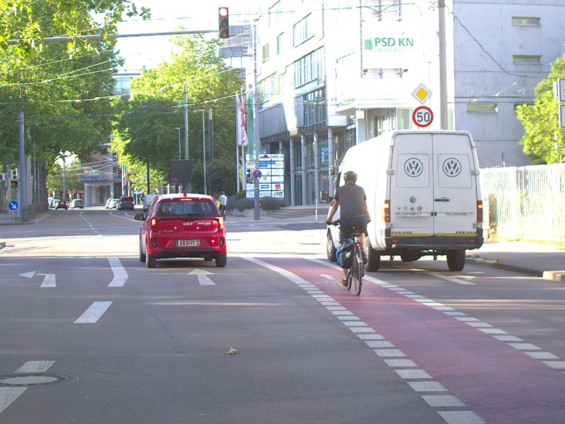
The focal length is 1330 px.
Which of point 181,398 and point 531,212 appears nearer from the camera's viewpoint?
point 181,398

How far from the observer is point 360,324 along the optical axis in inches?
590

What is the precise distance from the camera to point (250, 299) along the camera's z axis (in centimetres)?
1845

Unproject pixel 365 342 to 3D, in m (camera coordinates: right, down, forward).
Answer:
(0.82, 1.28, 13.19)

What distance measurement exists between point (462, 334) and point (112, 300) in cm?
609

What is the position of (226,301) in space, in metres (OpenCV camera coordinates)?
(-0.76, 1.21, 18.25)

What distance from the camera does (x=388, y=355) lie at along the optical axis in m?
12.2

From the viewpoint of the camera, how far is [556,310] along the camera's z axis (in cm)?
1709

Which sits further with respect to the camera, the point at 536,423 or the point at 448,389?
the point at 448,389

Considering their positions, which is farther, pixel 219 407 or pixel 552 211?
pixel 552 211

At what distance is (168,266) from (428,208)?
18.8ft

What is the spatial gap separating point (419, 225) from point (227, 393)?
566 inches

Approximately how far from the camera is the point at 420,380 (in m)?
10.7

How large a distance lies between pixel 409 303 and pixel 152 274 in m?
7.42

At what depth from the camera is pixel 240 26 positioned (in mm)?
34606

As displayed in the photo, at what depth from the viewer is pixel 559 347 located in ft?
43.0

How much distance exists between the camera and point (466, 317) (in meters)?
16.0

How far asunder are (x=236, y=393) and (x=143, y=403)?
2.57 feet

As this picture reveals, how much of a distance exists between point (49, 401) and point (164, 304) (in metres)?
8.24

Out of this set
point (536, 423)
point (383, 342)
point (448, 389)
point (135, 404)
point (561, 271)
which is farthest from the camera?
point (561, 271)

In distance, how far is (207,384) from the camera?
34.0 feet

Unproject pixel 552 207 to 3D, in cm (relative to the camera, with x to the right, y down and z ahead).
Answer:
(692, -12, 3425)

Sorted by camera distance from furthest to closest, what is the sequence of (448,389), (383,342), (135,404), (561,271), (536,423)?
(561,271) > (383,342) > (448,389) > (135,404) > (536,423)
